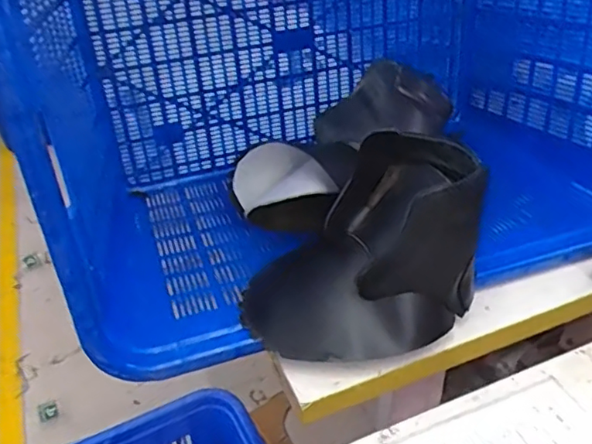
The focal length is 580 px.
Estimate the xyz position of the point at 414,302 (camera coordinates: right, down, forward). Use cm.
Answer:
(13.0, 8.8, 63.6)

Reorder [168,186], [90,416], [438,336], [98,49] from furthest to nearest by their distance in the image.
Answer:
[90,416] > [168,186] > [98,49] > [438,336]

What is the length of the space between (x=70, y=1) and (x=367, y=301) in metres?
0.570

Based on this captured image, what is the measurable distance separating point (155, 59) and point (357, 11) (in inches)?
13.00

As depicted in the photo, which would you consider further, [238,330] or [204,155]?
[204,155]

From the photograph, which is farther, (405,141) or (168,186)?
(168,186)

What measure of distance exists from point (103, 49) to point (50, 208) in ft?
1.296

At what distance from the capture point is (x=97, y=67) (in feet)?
2.726

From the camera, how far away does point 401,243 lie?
0.609 metres

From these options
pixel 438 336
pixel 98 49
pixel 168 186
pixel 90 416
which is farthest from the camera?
pixel 90 416

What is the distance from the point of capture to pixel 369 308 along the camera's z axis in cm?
64.6

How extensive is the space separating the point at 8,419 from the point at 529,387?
1.302m

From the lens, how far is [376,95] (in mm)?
747

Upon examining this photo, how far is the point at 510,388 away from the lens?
60.5 cm

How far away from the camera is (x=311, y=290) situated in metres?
0.665

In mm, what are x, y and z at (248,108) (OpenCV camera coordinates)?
(-77, -184, 933)

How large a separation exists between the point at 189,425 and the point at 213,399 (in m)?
0.074

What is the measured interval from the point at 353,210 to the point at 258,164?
5.68 inches

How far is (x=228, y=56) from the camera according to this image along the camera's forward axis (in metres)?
0.895

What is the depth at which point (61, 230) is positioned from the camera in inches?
20.84

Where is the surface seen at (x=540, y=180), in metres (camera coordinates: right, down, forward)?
(0.383, -0.065, 0.915)

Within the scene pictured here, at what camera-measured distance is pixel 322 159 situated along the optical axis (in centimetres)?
74.3
